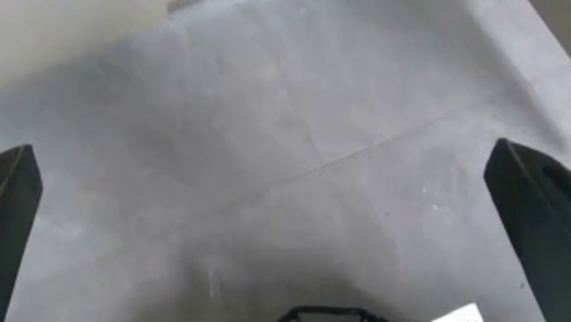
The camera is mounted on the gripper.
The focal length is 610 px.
[request] How far is pixel 294,88 from where the picture was taken?
[reply] 75.8 centimeters
[request] Does the gap between the lens and pixel 181,131 exceed 100 centimeters? Reply YES or NO.
[reply] NO
[request] is pixel 84,200 closer than 45 centimeters to the camera
Reply YES or NO.
[reply] NO
[request] What distance separates pixel 486,231 from the camera?
[reply] 80.8 centimeters
